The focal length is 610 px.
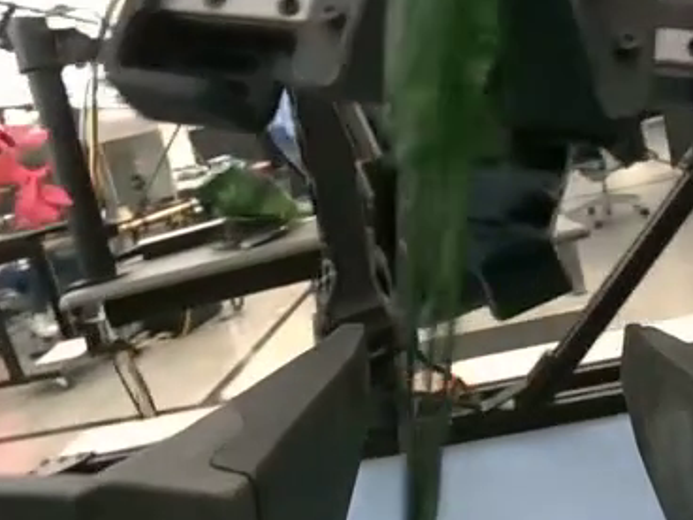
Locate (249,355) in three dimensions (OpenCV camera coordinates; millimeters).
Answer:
(-524, 531, 3565)

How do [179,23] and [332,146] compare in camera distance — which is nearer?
[179,23]

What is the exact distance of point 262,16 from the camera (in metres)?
0.159

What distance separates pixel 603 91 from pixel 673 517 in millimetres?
80

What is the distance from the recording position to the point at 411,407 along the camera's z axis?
9.7 cm

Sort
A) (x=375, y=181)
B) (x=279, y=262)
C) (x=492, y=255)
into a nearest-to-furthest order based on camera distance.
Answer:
(x=492, y=255) → (x=375, y=181) → (x=279, y=262)

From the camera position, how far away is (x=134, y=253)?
107.3 cm

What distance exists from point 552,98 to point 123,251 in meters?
1.013

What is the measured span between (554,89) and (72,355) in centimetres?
403.2

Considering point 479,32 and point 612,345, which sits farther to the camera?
point 612,345

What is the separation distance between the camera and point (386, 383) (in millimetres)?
544

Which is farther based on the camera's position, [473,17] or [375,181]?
[375,181]

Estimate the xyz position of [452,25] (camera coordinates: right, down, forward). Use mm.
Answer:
(15, -33, 84)

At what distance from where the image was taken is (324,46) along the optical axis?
0.135 metres

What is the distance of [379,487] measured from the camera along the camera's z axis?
50.1 centimetres

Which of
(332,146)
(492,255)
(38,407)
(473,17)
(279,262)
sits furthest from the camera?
(38,407)

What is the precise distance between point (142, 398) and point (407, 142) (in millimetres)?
1096

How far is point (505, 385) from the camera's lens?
22.62 inches

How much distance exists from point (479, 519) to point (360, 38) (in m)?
0.387

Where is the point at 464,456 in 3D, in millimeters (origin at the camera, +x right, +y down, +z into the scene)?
(100, 165, 508)

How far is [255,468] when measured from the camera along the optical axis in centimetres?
6.2

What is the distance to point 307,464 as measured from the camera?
0.076 meters

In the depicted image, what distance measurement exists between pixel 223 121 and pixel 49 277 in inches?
170.67
